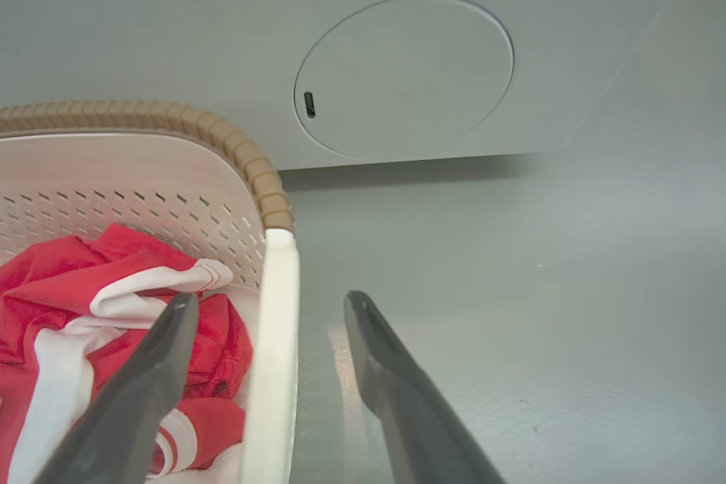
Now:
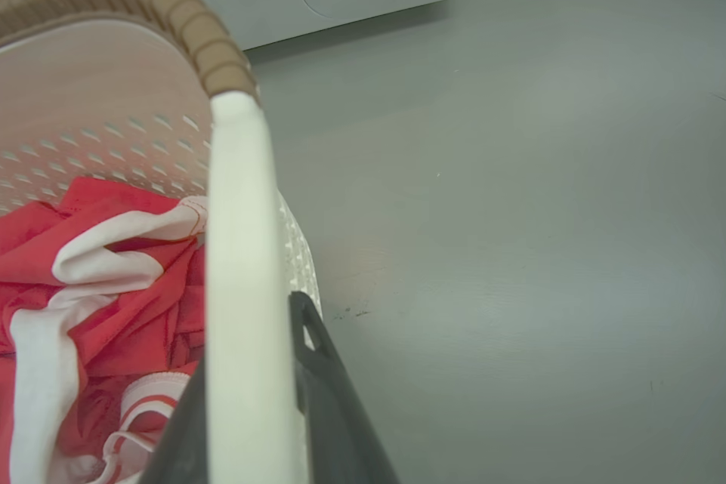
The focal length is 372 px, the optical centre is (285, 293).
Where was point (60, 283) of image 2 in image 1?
moved
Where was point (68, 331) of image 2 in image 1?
moved
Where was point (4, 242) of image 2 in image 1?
moved
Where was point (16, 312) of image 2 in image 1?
moved
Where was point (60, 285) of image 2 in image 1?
moved
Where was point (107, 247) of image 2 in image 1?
moved
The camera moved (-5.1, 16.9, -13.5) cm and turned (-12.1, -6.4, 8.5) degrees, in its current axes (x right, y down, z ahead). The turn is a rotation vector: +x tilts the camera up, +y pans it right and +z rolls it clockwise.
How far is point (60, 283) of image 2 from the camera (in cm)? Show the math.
Match in image 1: it moved, so can't triangulate
Estimated depth ≈ 16.0 cm
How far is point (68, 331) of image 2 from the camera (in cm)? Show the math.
Match in image 1: it moved, so can't triangulate
Estimated depth ≈ 16.1 cm
